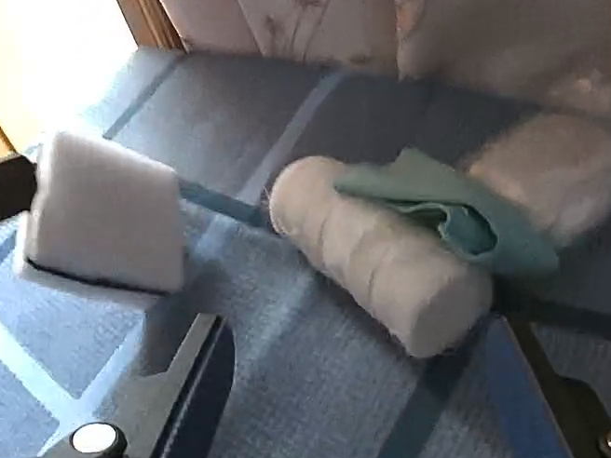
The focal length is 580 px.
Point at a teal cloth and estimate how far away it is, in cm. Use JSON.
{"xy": [482, 229], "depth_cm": 15.1}
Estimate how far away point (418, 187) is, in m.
0.159
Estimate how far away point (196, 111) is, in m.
0.278
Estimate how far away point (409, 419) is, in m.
0.146
